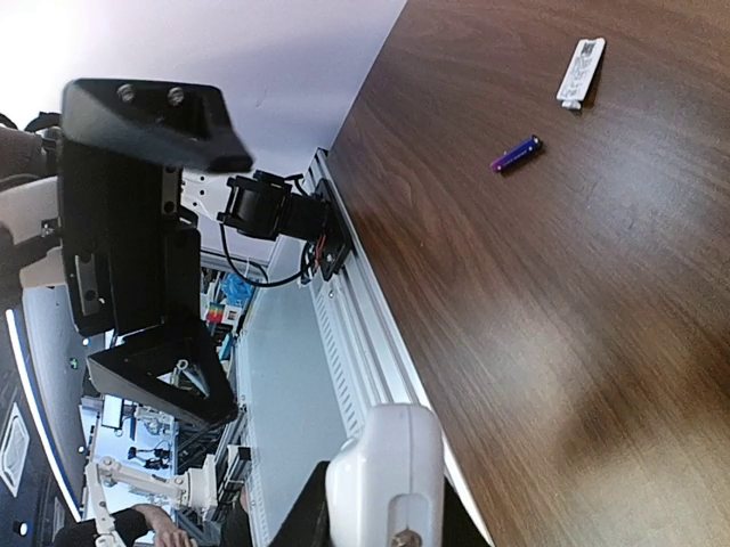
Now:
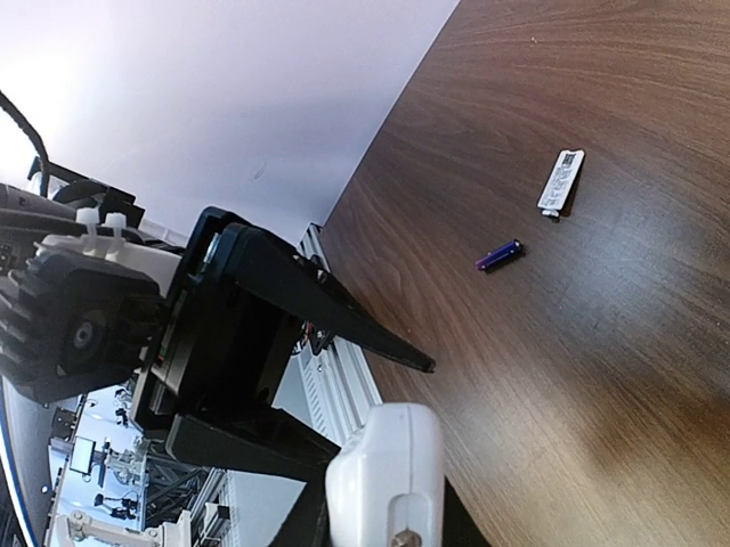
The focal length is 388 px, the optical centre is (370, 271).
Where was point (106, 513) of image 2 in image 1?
[140, 465]
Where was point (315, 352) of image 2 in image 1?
[326, 278]
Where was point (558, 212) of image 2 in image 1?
[580, 103]
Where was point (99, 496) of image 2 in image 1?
[132, 449]
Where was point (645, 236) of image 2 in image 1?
[681, 125]
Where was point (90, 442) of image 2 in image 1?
[119, 398]
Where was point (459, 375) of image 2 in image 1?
[477, 289]
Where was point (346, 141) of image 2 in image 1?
[349, 60]
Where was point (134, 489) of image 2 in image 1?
[164, 438]
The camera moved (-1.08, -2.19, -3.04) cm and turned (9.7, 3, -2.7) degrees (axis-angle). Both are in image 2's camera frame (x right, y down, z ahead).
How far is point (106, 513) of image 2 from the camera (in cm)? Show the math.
In image 1: (140, 465)
Lens distortion: too large to triangulate
Depth by eye ~ 258.0 cm
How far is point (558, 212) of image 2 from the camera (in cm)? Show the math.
In image 1: (580, 103)
Lens distortion: too large to triangulate
Depth by eye ~ 26.7 cm
